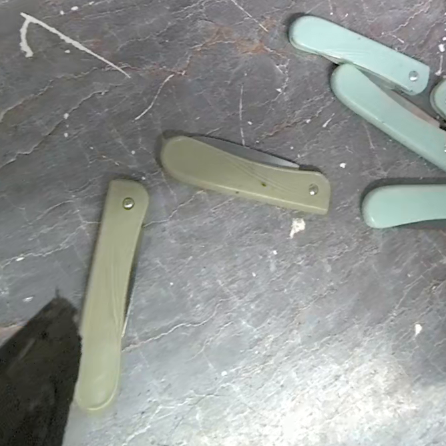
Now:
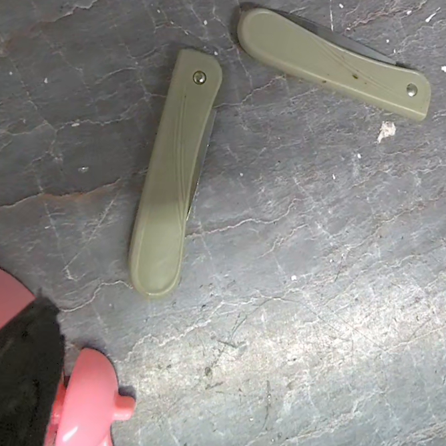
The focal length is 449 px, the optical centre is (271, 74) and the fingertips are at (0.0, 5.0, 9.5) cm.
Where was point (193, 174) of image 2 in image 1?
[127, 290]
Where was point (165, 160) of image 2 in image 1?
[101, 281]
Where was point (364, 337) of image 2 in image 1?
[292, 421]
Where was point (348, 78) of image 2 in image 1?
[257, 186]
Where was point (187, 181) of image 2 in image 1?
[122, 298]
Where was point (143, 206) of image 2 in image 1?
[83, 326]
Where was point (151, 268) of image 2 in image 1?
[91, 384]
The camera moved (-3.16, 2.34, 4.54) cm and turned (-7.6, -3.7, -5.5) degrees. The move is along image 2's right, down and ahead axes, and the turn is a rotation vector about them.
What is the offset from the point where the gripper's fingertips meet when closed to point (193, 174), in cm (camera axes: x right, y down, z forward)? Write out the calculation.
Same point in image 1: (127, 290)
Lens distortion: small
Corrected for the turn = (127, 290) rotated by (7.6, 3.7, 5.5) degrees = (149, 205)
Disparity in x = 149 - 193 = -44 px
Pixels from centre = 149 - 271 = -122 px
Depth = (focal length * move right - pixels from centre * move ahead) / disparity = (449 * (-3.16) - (-122) * 4.54) / (-44) = (-1418.84 - (-553.88)) / (-44) = -864.96 / (-44) = 19.7 cm
Right of the camera ≈ -3.4 cm
Down from the camera ≈ 4.1 cm
Offset = (right, down, depth) - fingertips = (-3.4, 4.1, 19.7) - (0.0, 5.0, 9.5) = (-3.4, -0.9, 10.2) cm
Is that point where the fingertips would close? no
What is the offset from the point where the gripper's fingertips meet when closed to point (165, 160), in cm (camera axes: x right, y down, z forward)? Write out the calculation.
Same point in image 1: (101, 281)
Lens distortion: small
Corrected for the turn = (101, 281) rotated by (7.6, 3.7, 5.5) degrees = (126, 195)
Disparity in x = 126 - 165 = -39 px
Pixels from centre = 126 - 271 = -145 px
Depth = (focal length * move right - pixels from centre * move ahead) / disparity = (449 * (-3.16) - (-145) * 4.54) / (-39) = (-1418.84 - (-658.3)) / (-39) = -760.54 / (-39) = 19.5 cm
Right of the camera ≈ -4.6 cm
Down from the camera ≈ 3.5 cm
Offset = (right, down, depth) - fingertips = (-4.6, 3.5, 19.5) - (0.0, 5.0, 9.5) = (-4.6, -1.5, 10.0) cm
Is that point where the fingertips would close? no
